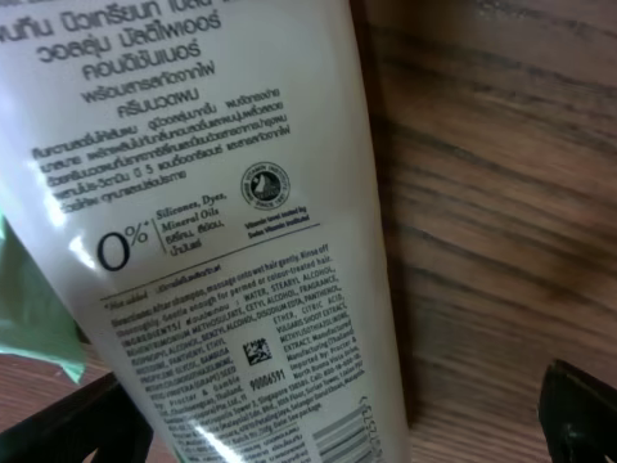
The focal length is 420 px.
Reading the objects left to right like words in a sentence, does the teal packet seen at [4, 314] come before or after the tube seen at [158, 122]?
before
To put a marker next to the tube seen at [158, 122] on the side farthest from the teal packet seen at [4, 314], should it go on the right or left of the tube seen at [158, 122] in the photo?
right
If a depth cutoff kept only the closer of the teal packet seen at [4, 314] and the tube seen at [158, 122], would the teal packet seen at [4, 314] be cut out?
yes
